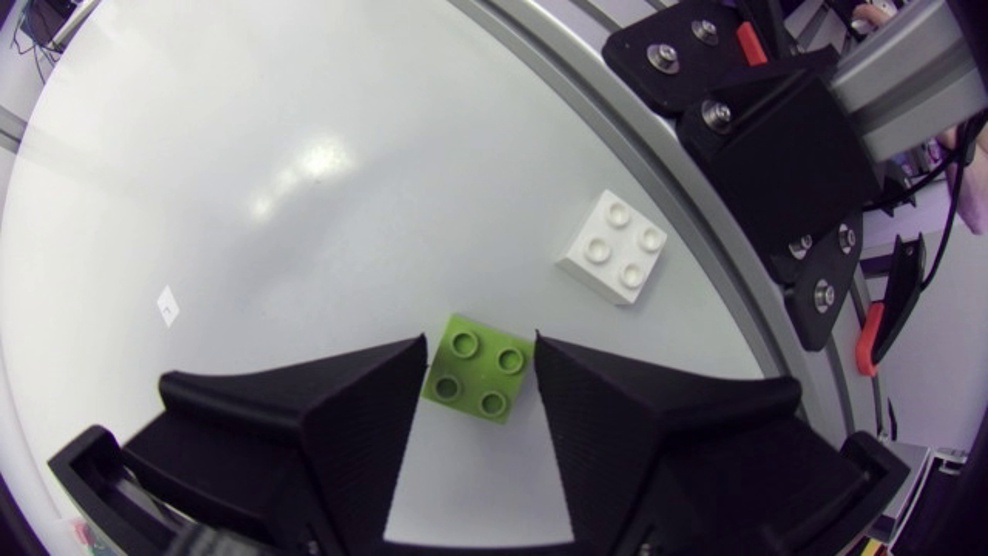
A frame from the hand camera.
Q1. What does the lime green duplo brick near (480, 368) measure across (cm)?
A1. Best guess: 3.1 cm.

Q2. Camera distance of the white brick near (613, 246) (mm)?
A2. Somewhere near 122 mm.

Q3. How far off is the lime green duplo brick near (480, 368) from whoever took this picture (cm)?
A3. Somewhere near 11.6 cm.

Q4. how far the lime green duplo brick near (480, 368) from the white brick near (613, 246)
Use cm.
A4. My estimate is 6.5 cm.

